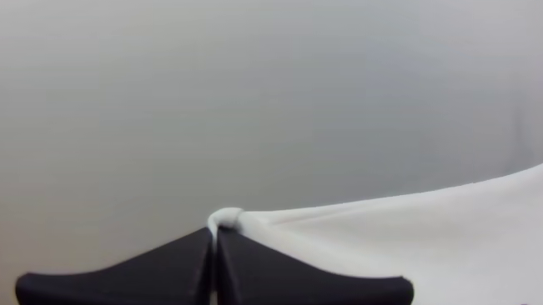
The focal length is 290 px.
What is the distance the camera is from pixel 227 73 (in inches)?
11.80

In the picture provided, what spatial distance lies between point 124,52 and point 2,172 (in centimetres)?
23.8

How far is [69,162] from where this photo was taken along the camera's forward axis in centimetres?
27.6

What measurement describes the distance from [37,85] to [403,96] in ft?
1.513

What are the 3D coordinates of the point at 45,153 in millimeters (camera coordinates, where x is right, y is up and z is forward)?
(-268, 0, 267)

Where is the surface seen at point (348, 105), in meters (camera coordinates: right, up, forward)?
(0.093, 0.056, 0.334)

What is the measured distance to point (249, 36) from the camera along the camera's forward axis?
0.976 feet

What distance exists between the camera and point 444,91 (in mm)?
364

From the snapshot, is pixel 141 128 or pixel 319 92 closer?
pixel 141 128

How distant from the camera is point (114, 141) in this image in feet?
0.935

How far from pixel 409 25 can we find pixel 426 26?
0.119 feet

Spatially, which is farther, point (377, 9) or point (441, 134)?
point (441, 134)

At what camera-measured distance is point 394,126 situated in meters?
0.353

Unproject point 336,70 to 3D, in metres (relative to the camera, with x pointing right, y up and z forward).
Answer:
(0.079, 0.095, 0.324)

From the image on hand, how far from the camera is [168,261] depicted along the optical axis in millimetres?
61

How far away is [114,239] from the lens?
0.301 meters

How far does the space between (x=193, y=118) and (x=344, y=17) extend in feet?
0.716

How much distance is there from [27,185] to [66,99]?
12.9 cm

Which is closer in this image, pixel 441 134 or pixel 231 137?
pixel 231 137

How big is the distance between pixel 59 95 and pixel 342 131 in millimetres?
337

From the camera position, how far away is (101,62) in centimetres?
26.7
